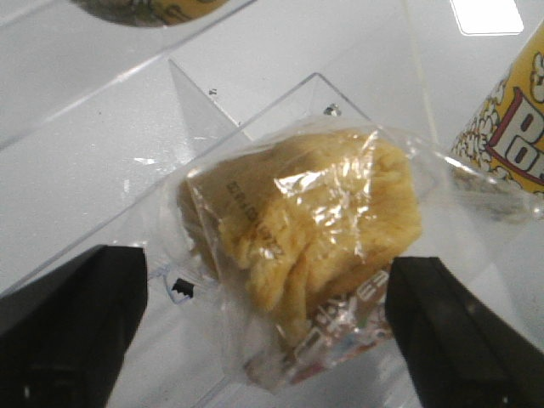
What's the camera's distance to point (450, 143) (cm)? 34.6
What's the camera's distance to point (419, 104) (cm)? 36.2
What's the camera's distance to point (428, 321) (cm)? 8.5
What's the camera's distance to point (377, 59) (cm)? 38.2
